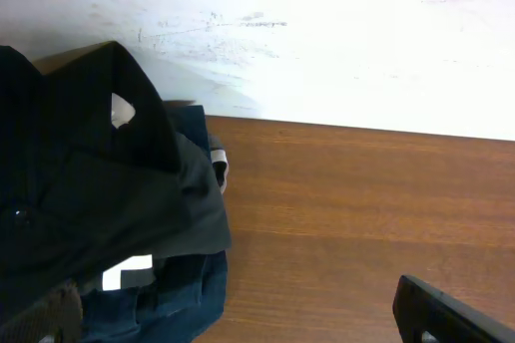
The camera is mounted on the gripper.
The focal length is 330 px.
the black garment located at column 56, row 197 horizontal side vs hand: left
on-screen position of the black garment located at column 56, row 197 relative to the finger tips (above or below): above
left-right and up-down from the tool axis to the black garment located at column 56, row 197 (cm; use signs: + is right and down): [-15, 5]
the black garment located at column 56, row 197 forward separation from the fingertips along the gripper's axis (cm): 15
